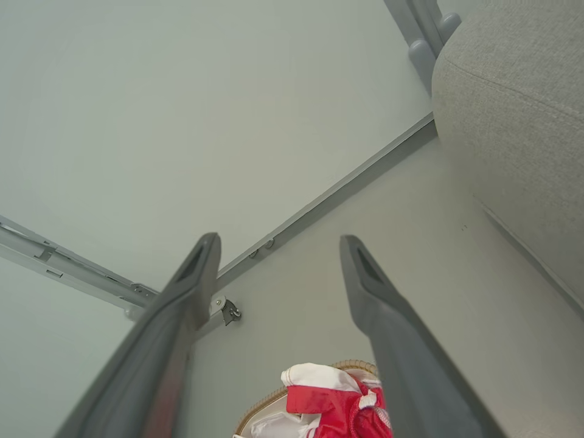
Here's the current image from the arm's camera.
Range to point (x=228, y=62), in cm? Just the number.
56.6

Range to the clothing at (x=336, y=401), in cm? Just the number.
38.6

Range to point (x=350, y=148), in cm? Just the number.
72.0

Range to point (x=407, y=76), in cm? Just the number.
63.6

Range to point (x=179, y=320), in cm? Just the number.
7.4

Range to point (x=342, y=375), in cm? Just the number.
40.4

